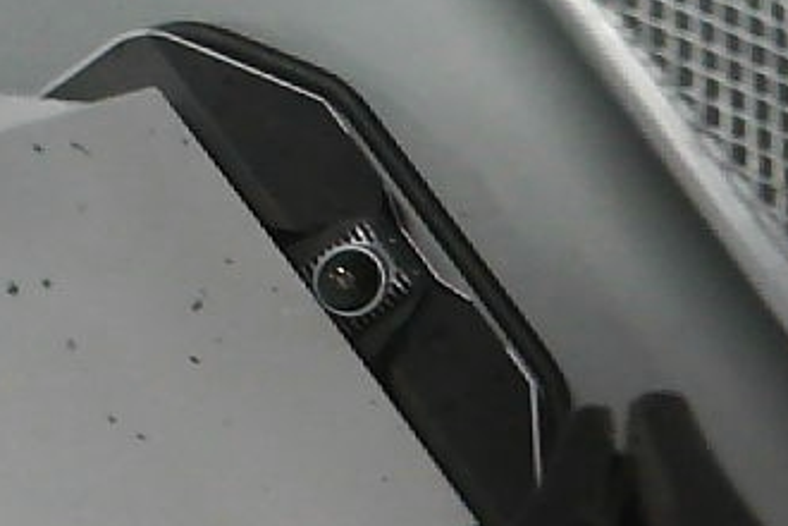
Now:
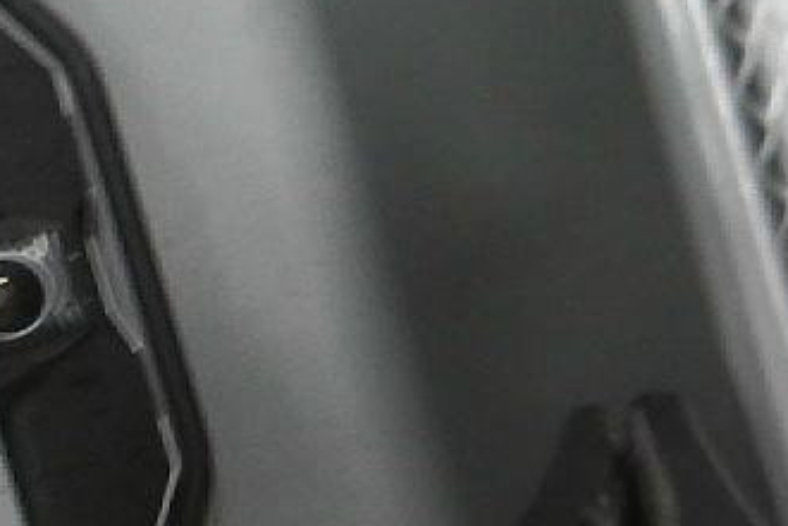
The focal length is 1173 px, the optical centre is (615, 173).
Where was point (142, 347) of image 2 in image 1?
[472, 297]
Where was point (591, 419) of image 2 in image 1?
on the gripper
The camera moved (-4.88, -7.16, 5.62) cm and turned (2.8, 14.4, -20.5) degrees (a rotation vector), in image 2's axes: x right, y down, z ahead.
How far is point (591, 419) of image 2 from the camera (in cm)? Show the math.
In image 1: it moves with the camera, so can't triangulate
Depth by eye ≈ 10.8 cm
